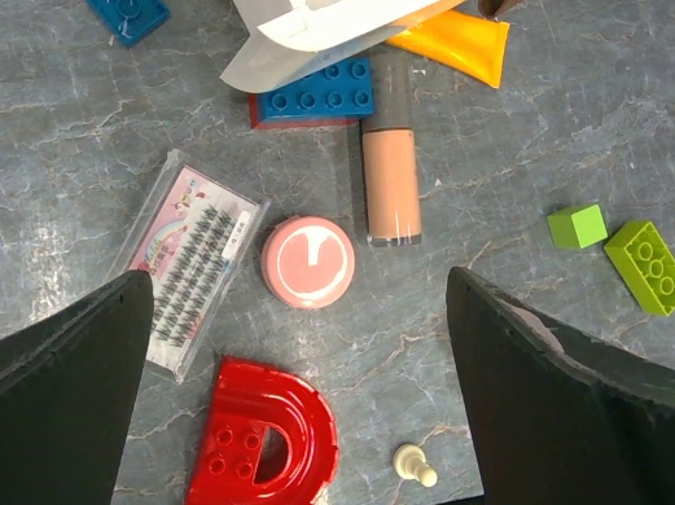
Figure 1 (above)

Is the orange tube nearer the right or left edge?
right
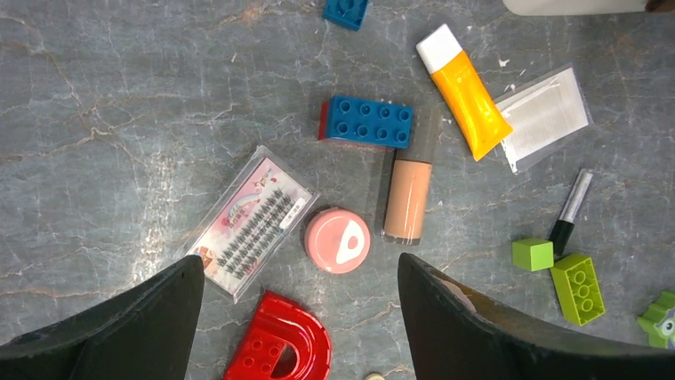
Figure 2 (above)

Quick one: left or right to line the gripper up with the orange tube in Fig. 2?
right
